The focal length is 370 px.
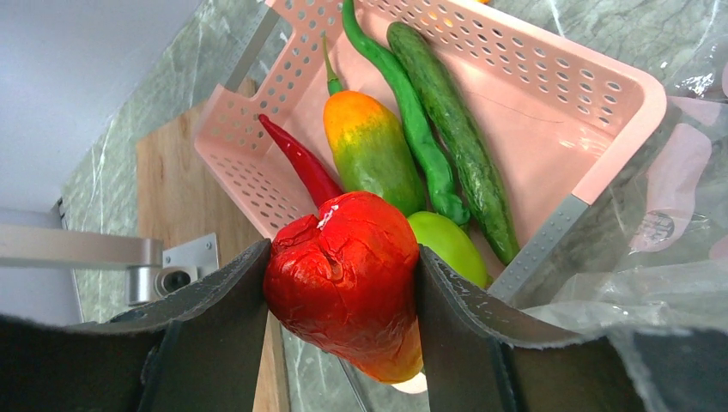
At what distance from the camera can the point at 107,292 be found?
53.6cm

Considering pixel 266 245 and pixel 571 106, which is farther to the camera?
pixel 571 106

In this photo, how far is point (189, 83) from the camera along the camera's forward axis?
0.501 m

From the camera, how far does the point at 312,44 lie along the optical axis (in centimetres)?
35.9

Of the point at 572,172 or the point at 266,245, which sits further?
the point at 572,172

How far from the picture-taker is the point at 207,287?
94 millimetres

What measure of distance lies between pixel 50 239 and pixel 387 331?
332 mm

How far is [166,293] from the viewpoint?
14.58 inches

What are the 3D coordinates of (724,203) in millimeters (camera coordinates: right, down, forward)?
(160, -2, 162)

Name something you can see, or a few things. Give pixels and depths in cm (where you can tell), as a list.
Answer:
- red chili (301, 167): 34.6 cm
- lime-green apple (451, 245): 22.6 cm
- pink perforated basket (621, 129)

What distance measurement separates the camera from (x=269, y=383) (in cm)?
34.9

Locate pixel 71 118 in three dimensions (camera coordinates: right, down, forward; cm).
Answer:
(-45.6, -14.0, 57.3)

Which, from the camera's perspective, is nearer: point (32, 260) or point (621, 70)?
point (621, 70)

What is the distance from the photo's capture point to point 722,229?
6.34 inches

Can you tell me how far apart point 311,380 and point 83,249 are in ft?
0.777

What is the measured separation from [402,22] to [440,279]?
281 mm

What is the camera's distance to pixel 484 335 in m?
0.064

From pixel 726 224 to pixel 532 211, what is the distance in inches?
4.35
